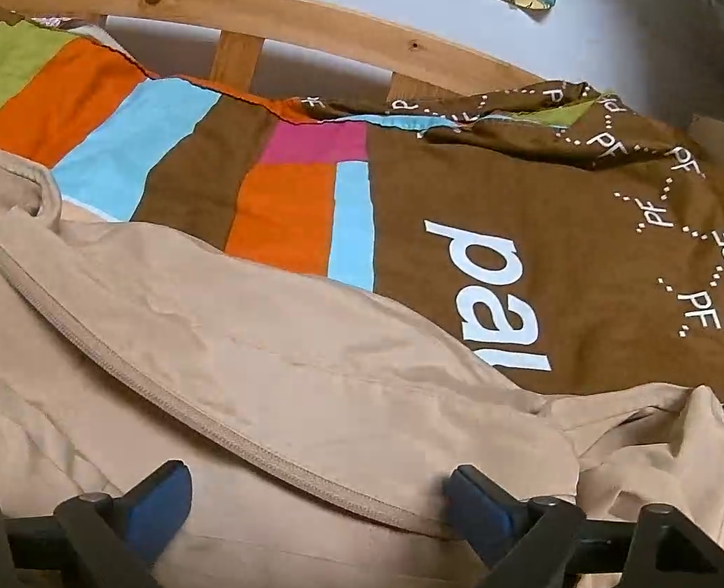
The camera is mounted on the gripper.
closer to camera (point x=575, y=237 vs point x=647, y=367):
point x=647, y=367
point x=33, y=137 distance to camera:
35.4 centimeters
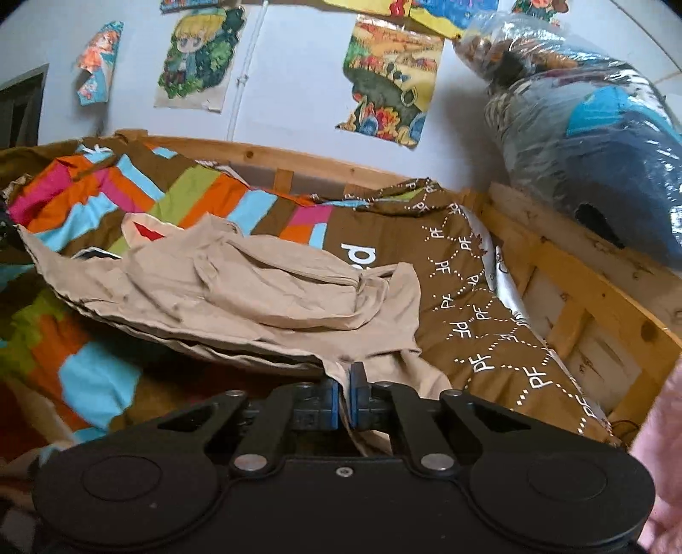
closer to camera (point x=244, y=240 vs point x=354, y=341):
point x=354, y=341
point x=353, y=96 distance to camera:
77.1 centimeters
